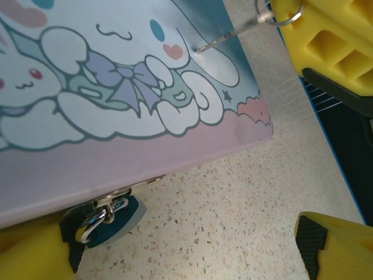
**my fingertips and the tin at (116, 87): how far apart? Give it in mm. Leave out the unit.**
63

